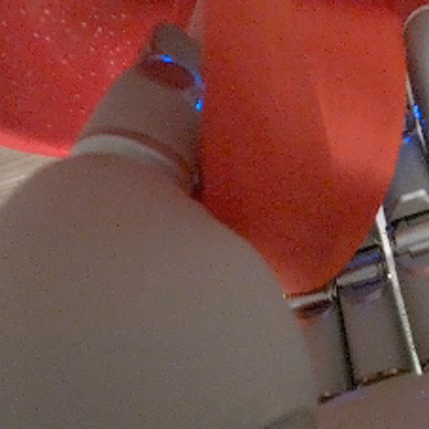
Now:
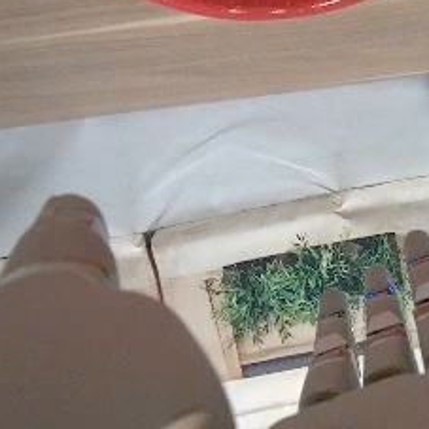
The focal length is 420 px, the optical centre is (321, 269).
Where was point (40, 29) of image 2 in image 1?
[8, 176]
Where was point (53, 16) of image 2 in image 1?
[19, 163]
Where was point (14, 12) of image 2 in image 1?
out of view
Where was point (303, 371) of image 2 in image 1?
out of view
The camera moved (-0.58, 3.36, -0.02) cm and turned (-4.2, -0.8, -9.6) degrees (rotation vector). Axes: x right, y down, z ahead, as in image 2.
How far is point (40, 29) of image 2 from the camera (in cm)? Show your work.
In image 1: (8, 176)
Lens distortion: small, but non-square pixels can throw off triangulation
Estimated depth ≈ 27.3 cm
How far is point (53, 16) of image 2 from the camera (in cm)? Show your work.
In image 1: (19, 163)
Lens distortion: small, but non-square pixels can throw off triangulation
Estimated depth ≈ 26.1 cm
